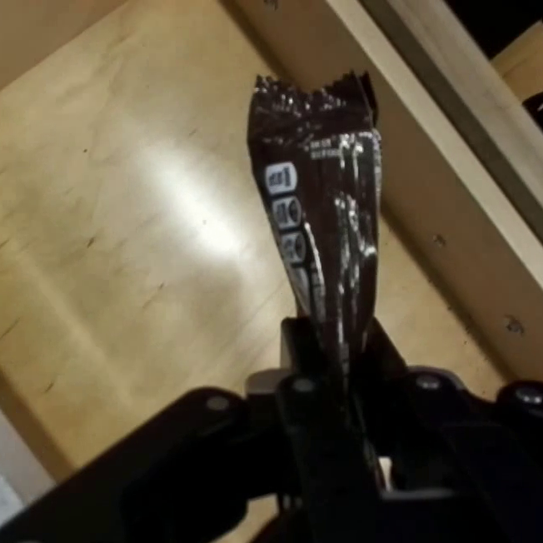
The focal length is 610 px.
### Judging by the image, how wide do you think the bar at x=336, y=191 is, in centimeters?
2.5 cm

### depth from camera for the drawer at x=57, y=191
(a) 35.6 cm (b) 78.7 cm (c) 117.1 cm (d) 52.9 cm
(a)

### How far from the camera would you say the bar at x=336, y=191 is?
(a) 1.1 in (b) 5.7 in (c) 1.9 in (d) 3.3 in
(b)

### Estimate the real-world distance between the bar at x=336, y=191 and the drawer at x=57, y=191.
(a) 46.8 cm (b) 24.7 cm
(b)

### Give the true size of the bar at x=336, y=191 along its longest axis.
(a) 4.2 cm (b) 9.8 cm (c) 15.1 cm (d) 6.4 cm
(d)

